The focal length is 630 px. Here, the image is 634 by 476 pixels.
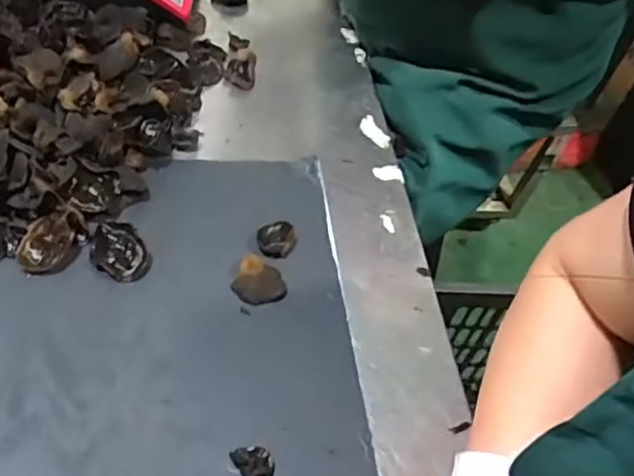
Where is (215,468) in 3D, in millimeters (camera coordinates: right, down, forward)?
(-65, 147, 403)

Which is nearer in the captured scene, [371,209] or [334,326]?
[334,326]

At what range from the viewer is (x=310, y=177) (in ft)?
1.960

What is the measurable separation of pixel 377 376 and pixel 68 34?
1.593 feet

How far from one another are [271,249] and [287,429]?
0.154m

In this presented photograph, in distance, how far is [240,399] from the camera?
43.9 centimetres

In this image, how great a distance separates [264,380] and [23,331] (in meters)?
0.178

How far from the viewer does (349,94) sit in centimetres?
71.2

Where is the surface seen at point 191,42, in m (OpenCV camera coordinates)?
(-0.146, -0.228, 0.732)

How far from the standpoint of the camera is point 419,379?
1.556 feet

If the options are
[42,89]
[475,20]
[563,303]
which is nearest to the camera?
[563,303]

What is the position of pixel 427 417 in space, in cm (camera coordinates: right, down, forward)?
(7.8, 12.7, 45.4)

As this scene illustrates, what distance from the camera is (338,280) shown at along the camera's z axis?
519 mm

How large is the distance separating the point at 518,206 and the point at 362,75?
121.5 cm

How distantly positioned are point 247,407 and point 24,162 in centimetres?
28.0

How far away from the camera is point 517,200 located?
182.6 centimetres

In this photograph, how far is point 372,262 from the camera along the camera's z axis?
540 millimetres

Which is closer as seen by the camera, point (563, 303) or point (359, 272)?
point (563, 303)

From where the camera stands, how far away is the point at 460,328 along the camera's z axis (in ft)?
2.928

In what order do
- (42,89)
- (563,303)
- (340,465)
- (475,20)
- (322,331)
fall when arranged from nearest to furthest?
(563,303)
(340,465)
(322,331)
(42,89)
(475,20)

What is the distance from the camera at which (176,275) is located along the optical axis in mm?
500

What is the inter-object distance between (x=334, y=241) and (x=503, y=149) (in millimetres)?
280

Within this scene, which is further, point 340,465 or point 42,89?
point 42,89
